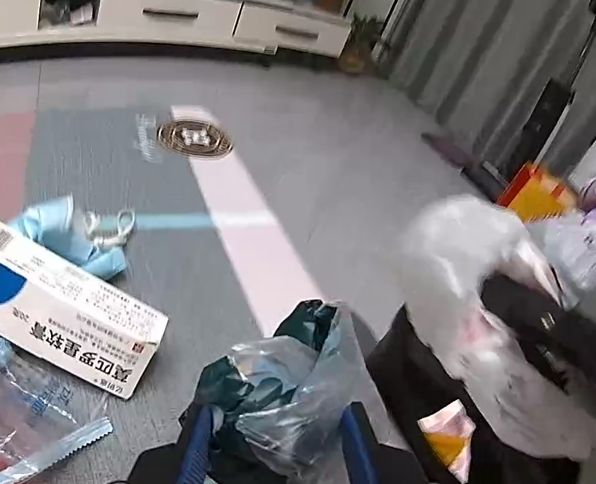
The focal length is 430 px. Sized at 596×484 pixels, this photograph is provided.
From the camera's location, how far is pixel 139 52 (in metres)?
1.614

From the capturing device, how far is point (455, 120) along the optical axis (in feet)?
7.342

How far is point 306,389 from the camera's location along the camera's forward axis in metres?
0.120

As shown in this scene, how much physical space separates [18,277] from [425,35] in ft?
8.672

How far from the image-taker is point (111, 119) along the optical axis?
0.413 m

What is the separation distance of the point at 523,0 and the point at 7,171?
2.338 m

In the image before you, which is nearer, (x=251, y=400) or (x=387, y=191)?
(x=251, y=400)

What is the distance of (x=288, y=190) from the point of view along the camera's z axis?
120.7 cm

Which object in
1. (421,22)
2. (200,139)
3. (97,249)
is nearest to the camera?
(97,249)

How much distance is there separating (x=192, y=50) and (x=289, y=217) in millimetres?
1122

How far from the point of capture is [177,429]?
20.8 centimetres

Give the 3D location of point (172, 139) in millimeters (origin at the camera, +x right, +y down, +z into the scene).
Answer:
(-127, -108, 417)

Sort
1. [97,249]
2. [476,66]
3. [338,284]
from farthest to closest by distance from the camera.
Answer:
[476,66]
[338,284]
[97,249]

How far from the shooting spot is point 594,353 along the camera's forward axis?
0.107 meters

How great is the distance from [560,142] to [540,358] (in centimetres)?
198.5

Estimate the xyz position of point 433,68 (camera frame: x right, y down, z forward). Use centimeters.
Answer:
(80.3, -105.9, 229.9)

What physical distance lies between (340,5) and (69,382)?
91.61 inches

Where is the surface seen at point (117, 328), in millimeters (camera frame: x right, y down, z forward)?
(-90, 41, 195)

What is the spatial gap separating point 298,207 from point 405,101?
1.584m

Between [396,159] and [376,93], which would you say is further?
[376,93]

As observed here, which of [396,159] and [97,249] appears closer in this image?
[97,249]

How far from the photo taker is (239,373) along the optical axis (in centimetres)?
12.2

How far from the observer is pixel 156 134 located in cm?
41.5
